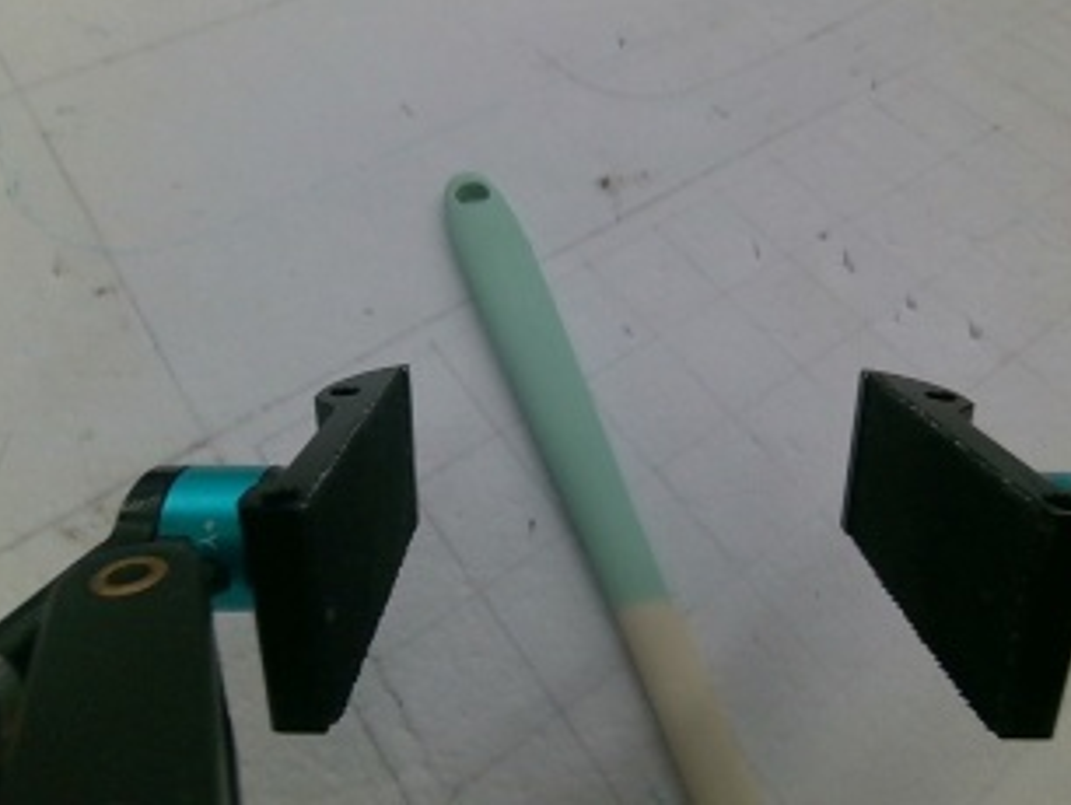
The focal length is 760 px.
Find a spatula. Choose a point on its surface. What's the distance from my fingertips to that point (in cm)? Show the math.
Where the fingertips would meet: pixel (625, 435), depth ≈ 11.4 cm
Spatula: pixel (561, 425), depth ≈ 14.5 cm
Forward = object depth - fingertip depth = 14.5 - 11.4 = 3.1 cm
Right of the fingertips ≈ -0.9 cm
Down from the fingertips ≈ 0.0 cm
Distance = sqrt(forward^2 + right^2 + down^2) = sqrt(3.1^2 + (-0.9)^2 + 0.0^2) = 3.2 cm
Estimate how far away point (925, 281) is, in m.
0.170
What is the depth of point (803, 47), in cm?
21.6
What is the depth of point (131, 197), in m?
0.176
